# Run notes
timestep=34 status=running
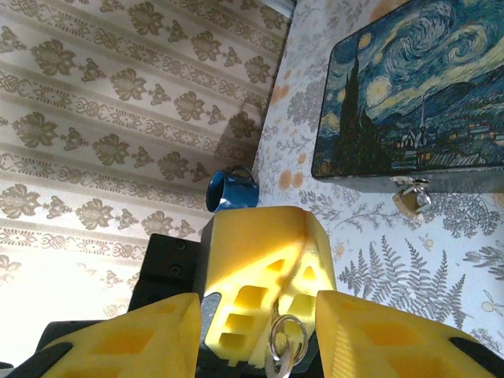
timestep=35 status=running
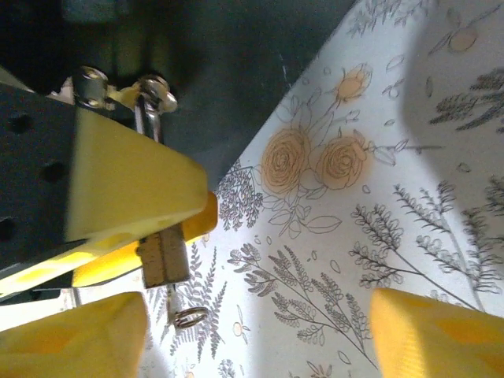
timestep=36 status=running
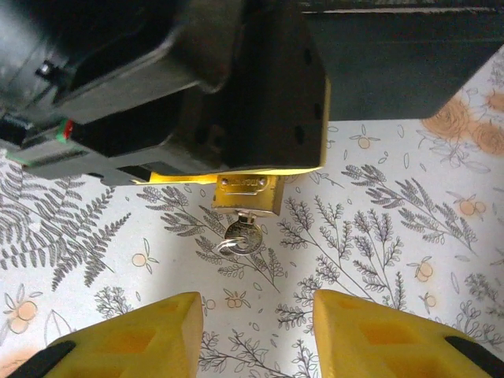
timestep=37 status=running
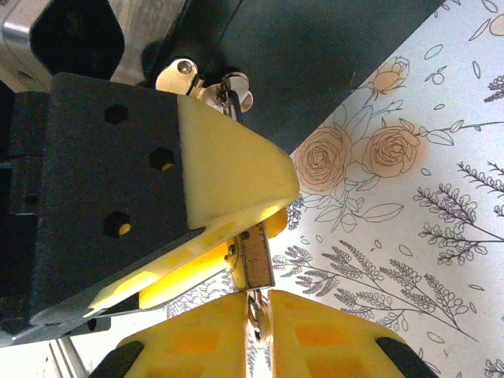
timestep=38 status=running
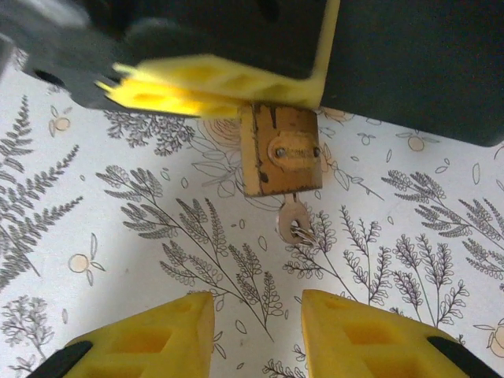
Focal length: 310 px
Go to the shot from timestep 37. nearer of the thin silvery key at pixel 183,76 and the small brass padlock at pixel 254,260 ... the small brass padlock
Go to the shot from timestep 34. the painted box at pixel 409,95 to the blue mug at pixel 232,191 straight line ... 0.391 meters
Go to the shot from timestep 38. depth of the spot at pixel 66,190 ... 0.145 meters
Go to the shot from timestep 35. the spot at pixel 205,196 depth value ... 0.096 meters
